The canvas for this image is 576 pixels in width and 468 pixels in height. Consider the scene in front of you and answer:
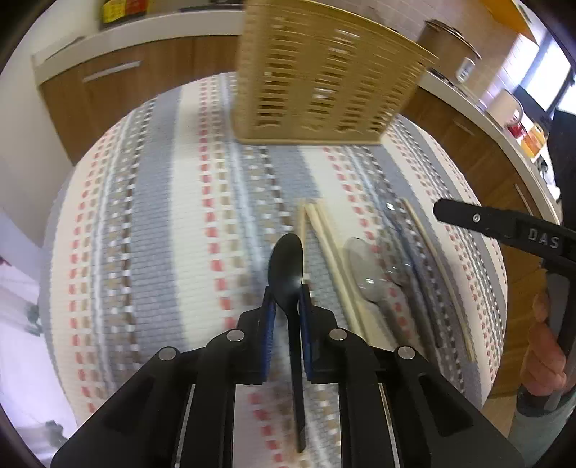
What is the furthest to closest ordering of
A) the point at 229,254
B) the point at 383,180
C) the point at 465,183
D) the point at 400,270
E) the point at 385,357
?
1. the point at 465,183
2. the point at 383,180
3. the point at 400,270
4. the point at 229,254
5. the point at 385,357

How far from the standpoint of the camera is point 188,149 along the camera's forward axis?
0.182 meters

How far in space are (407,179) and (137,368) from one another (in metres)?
0.314

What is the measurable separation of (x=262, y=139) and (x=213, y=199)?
0.082 metres

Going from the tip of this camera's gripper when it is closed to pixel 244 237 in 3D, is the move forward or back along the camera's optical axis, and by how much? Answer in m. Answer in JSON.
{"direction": "forward", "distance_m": 0.025}

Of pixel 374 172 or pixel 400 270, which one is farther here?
pixel 374 172

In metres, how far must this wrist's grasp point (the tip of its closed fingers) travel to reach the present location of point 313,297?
0.025

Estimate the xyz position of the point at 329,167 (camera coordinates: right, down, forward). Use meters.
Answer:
(0.041, -0.069, 0.208)

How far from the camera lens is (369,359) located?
6.1 centimetres

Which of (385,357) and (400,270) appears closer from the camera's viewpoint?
(385,357)

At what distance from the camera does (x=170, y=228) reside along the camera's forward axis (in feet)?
0.479

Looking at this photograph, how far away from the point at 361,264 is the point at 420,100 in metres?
0.551

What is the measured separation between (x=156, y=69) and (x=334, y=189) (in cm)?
41.1

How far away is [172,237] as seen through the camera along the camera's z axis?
5.65 inches

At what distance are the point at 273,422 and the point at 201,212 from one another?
0.155 m

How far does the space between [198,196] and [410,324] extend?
20.0 cm

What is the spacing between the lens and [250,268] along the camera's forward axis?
5.77 inches

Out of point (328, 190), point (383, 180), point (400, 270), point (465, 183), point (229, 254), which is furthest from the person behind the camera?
point (465, 183)

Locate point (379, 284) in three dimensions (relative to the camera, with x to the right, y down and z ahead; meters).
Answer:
(0.072, 0.036, 0.161)

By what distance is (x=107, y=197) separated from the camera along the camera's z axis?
143 millimetres

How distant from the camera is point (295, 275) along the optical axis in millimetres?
112

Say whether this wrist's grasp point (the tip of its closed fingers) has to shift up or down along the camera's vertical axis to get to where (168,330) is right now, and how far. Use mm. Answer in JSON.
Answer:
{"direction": "down", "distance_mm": 23}

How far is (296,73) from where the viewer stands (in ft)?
0.459

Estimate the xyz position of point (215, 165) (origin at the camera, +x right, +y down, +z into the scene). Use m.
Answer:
(-0.064, -0.064, 0.180)

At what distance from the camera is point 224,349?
0.068 m

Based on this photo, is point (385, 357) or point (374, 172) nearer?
point (385, 357)

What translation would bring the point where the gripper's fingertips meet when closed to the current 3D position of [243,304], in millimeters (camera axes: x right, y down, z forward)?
(-28, 7, 4)
